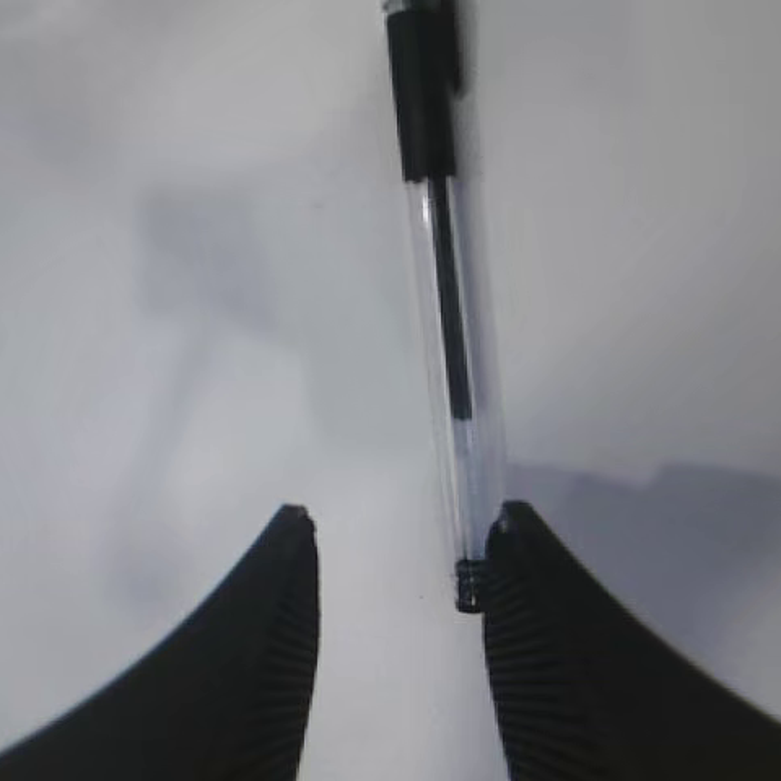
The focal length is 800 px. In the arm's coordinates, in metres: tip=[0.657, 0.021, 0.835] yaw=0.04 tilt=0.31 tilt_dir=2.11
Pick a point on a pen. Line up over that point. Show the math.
Pen: pixel (443, 309)
Where the gripper would land: (423, 457)
Gap right in the picture: about 0.003 m
Gap up in the picture: about 0.029 m
Picture right, in the arm's axes = (cos(yaw), sin(yaw)) = (cos(0.04), sin(0.04)) = (0.999, 0.040)
Picture up, in the arm's axes = (-sin(yaw), cos(yaw)) = (-0.040, 0.999)
Move = gap right * picture right + gap up * picture up = 0.003 * (0.999, 0.040) + 0.029 * (-0.040, 0.999) = (0.002, 0.029) m
Goal = tip + move = (0.657, 0.021) + (0.002, 0.029) = (0.659, 0.050) m
Distance to move = sqrt(0.002^2 + 0.029^2) = 0.029 m
Lined up to begin with (within 0.02 m)? 0.029 >= 0.02, so no
